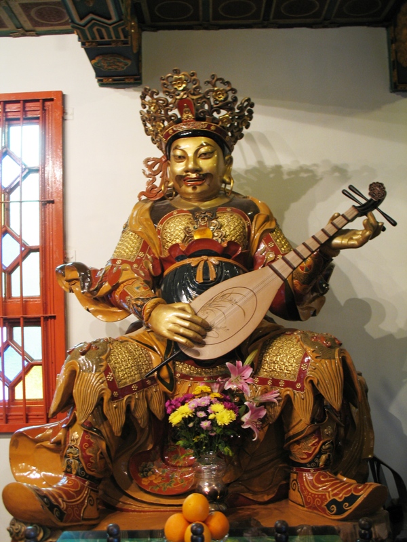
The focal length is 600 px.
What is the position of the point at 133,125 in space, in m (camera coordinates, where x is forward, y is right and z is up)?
(3.36, -0.39, 0.81)

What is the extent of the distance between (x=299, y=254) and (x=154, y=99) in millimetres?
1050

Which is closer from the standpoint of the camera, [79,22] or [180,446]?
[180,446]

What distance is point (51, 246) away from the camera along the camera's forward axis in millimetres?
3193

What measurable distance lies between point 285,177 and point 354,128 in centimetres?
47

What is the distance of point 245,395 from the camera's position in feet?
6.98

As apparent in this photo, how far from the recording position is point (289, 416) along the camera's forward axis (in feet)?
7.34

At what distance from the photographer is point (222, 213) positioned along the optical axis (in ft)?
8.71

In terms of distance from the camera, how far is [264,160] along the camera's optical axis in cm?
336

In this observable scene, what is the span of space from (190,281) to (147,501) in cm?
87

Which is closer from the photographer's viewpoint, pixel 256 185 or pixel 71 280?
pixel 71 280

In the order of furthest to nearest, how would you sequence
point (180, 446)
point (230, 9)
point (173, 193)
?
point (230, 9)
point (173, 193)
point (180, 446)

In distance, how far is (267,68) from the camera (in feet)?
11.2

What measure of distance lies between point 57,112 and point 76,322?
3.81 ft

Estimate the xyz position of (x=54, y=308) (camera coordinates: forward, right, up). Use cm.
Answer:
(314, -78, -20)

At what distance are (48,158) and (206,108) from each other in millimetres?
918

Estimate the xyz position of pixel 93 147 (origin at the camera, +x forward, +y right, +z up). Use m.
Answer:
(3.34, -0.61, 0.69)

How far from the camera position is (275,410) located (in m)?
2.21

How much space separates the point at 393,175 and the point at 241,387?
178cm

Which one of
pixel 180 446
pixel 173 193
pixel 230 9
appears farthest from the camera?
pixel 230 9

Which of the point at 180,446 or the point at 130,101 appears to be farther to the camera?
the point at 130,101

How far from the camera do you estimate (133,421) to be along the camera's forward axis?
7.36ft

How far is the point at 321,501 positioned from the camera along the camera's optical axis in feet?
6.88
